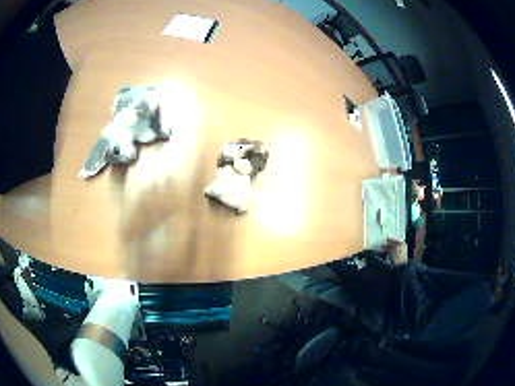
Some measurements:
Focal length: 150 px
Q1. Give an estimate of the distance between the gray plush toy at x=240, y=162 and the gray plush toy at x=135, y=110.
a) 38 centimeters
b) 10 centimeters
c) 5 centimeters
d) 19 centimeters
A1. d

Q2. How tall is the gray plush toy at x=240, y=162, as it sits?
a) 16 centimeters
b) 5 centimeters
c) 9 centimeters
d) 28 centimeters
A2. c

